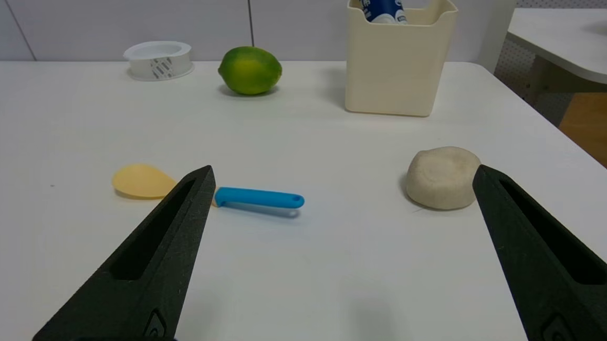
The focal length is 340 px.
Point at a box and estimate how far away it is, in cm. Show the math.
Pixel: (397, 63)
Edges: (347, 56), (445, 58)
Apparent size = sqrt((445 - 347)^2 + (58 - 56)^2) = 98 px
Actual size: about 10.8 cm
Depth = focal length * actual size / apparent size = 340 * 10.8 / 98 = 37.5 cm
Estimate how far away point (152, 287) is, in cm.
7.3
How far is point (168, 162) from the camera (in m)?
0.352
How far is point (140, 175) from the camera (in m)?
0.314
